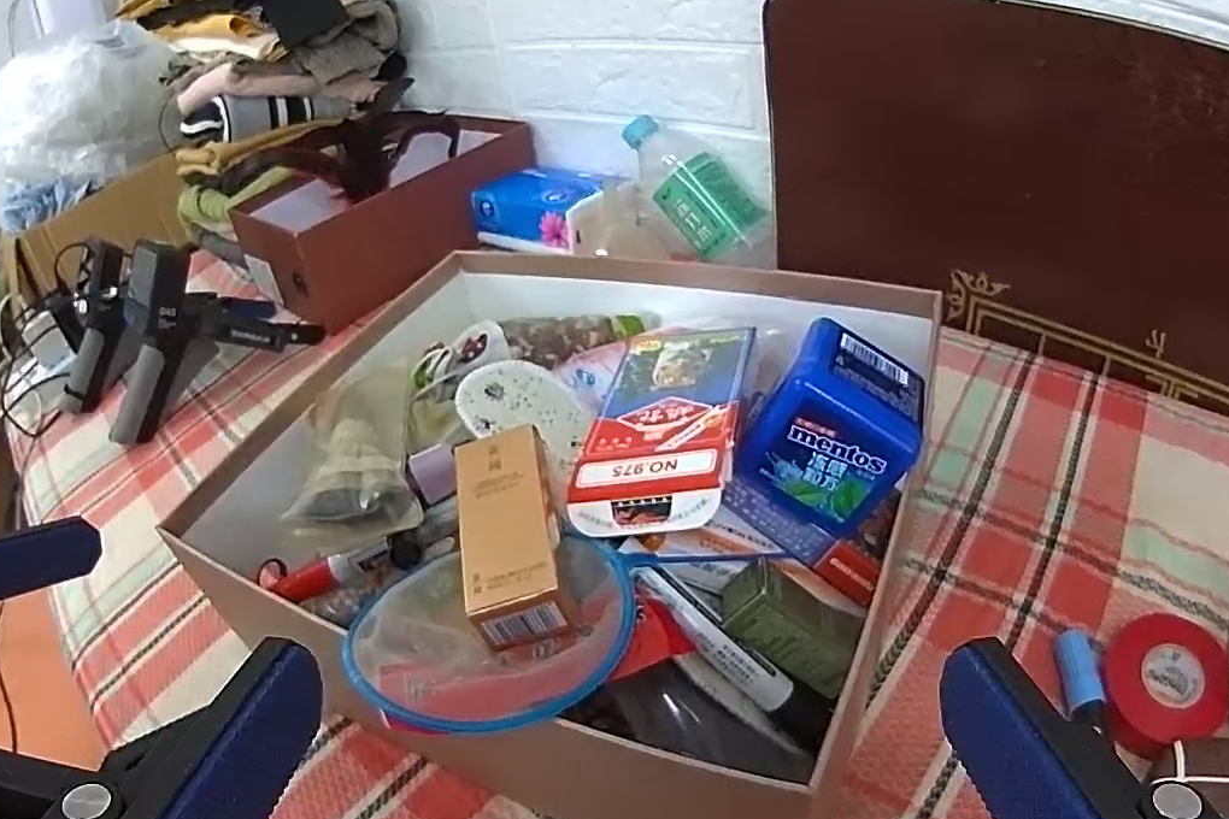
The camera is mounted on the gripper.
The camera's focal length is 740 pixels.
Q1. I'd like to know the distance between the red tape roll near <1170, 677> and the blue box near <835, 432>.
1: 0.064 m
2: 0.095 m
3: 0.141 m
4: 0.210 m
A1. 4

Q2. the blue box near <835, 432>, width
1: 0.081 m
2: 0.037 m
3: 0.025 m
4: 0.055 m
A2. 4

